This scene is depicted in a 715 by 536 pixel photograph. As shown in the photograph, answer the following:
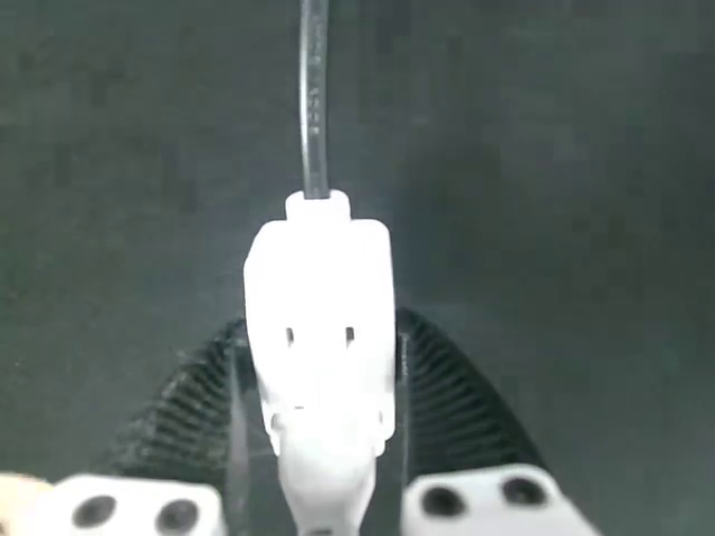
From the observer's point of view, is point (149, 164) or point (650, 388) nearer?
point (149, 164)

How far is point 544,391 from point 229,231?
0.125 m

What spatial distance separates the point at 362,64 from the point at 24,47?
89mm

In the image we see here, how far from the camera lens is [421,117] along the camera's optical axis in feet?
0.470

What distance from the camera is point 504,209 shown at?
0.156m

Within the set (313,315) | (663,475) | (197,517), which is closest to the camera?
(197,517)

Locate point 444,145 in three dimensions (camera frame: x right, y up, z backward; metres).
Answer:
(0.027, 0.033, -0.147)

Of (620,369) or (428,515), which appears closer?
(428,515)

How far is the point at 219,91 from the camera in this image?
0.454 ft

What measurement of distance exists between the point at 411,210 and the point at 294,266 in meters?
0.055

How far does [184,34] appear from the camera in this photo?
0.434 ft

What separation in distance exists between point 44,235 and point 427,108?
0.395 feet

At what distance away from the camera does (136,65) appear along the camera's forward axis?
0.443 feet

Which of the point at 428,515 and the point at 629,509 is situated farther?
the point at 629,509

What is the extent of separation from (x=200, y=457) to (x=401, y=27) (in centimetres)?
11.2

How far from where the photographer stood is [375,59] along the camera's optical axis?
136mm

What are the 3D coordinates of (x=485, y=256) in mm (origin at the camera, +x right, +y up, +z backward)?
(43, 1, -162)

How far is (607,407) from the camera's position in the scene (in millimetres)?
189

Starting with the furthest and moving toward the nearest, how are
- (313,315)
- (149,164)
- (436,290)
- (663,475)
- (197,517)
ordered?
(663,475)
(436,290)
(149,164)
(313,315)
(197,517)

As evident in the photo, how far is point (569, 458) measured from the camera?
0.198 metres

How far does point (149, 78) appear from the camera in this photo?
0.449 feet

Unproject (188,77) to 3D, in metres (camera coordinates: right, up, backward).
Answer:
(-0.044, 0.049, -0.137)

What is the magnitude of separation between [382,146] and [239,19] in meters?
0.050
